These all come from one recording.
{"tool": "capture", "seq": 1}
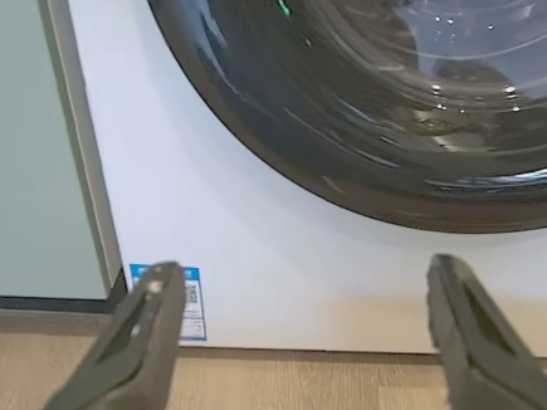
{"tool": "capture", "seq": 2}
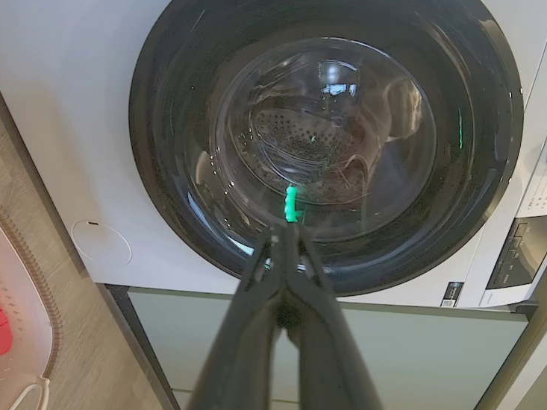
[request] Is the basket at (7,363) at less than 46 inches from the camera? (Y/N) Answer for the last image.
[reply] Y
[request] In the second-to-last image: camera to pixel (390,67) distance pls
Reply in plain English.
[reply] It's roughly 18.3 inches from the lens.
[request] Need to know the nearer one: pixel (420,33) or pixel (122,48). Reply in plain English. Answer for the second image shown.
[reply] It's pixel (420,33).
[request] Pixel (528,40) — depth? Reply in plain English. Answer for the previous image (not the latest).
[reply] Depth: 17.6 inches.
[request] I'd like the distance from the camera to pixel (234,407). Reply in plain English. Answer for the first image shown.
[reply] Its depth is about 25.7 inches.
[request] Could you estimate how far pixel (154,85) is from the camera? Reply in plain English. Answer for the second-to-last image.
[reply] Looks like 18.8 inches.
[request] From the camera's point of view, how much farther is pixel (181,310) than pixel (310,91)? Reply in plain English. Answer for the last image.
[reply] Around 12.7 inches, I think.
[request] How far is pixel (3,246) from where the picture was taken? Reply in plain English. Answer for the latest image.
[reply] 16.8 inches, roughly.
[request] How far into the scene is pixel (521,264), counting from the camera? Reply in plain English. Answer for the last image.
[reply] Somewhere near 21.5 inches.
